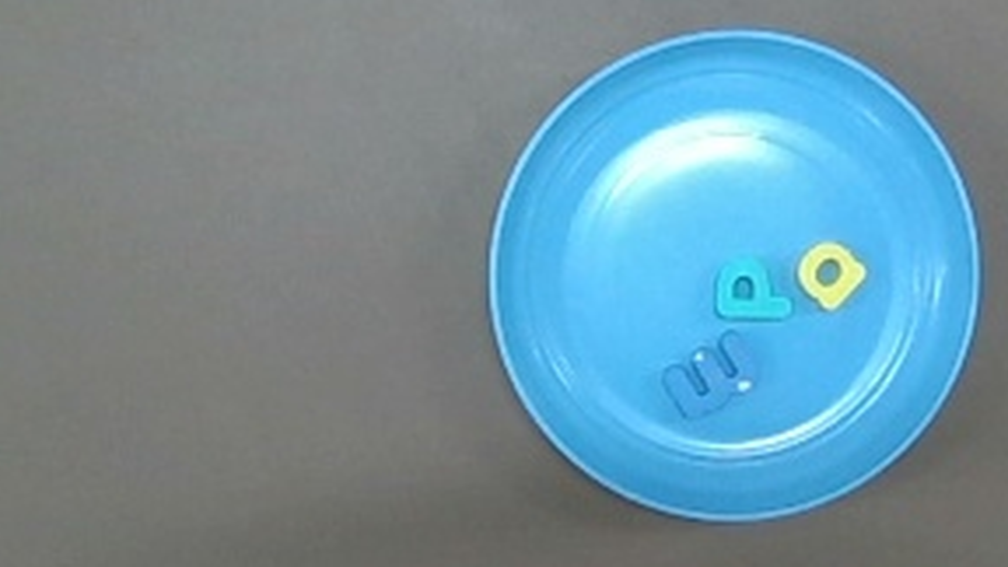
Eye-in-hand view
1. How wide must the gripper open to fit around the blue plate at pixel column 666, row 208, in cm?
19.6
